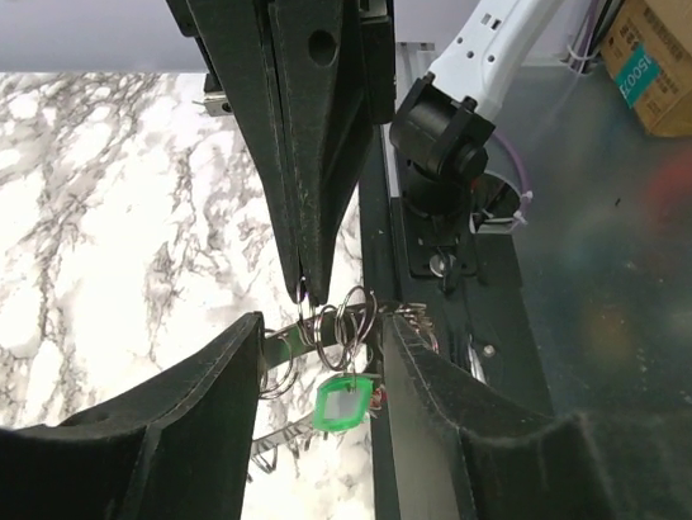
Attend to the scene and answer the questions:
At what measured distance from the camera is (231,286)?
496 mm

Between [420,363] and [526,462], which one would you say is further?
[420,363]

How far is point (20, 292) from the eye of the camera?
485mm

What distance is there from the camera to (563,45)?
0.718 m

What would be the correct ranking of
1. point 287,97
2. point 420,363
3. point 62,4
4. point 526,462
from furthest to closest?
point 62,4, point 287,97, point 420,363, point 526,462

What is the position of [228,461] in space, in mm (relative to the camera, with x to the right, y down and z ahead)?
(-24, 42, 102)

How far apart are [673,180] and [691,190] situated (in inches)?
0.88

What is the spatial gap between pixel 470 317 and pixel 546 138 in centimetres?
29.1

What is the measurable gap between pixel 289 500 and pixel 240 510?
301 mm

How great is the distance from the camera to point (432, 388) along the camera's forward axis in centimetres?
8.8

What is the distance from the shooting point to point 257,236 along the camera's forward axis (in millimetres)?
533

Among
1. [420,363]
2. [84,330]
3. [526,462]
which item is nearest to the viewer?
[526,462]

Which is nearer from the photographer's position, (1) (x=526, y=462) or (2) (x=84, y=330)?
(1) (x=526, y=462)

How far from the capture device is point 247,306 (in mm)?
484

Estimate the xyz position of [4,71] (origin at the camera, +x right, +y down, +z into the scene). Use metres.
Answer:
(-0.514, -0.283, 0.736)

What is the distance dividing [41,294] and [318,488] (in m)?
0.329

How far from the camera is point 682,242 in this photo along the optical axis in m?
0.544

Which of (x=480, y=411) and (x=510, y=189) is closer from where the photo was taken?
(x=480, y=411)

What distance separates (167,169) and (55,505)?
1.914 feet

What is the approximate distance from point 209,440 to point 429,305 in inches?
16.39

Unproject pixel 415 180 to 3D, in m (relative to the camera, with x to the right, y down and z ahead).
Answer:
(0.072, -0.082, 0.517)

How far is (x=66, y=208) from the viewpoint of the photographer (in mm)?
547

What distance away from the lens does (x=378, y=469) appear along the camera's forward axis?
40.2 cm
